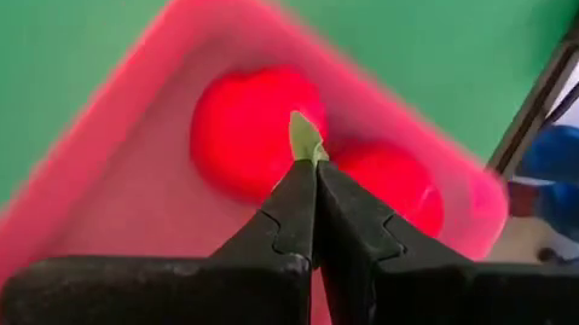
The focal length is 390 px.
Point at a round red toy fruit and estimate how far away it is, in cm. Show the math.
Position in the image: (249, 102)
Endpoints: (203, 176), (300, 75)
Size in pixels = √((300 - 203)² + (176 - 75)²) = 140 px
Real size ≈ 7.0 cm
Distance from the camera = focal length × real size / size in pixels = 390 × 7.0 / 140 = 19.5 cm
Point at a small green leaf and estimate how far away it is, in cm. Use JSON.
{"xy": [307, 150], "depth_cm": 10.8}
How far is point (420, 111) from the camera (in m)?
0.26
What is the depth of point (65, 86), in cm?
23.1
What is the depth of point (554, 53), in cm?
27.7
